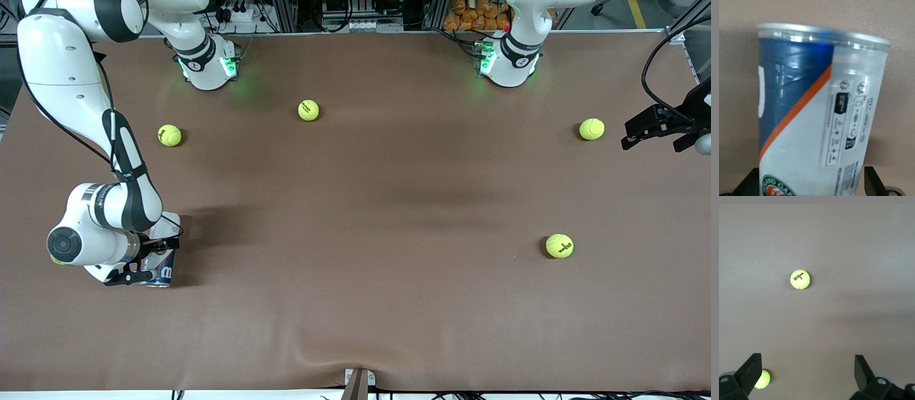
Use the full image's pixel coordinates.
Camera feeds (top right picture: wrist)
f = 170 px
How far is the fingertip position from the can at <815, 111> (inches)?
3.8
